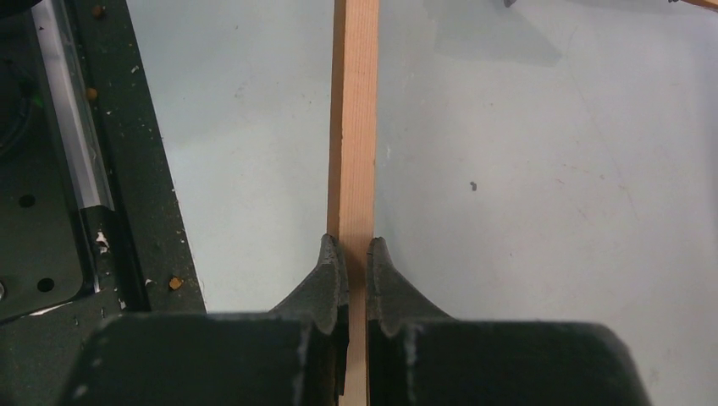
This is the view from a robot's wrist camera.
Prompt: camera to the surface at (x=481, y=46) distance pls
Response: That's 270 mm.

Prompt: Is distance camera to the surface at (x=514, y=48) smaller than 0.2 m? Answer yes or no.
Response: No.

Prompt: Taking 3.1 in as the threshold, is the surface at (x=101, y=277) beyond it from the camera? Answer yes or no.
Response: Yes.

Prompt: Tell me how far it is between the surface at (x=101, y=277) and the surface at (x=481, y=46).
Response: 280 mm or so.

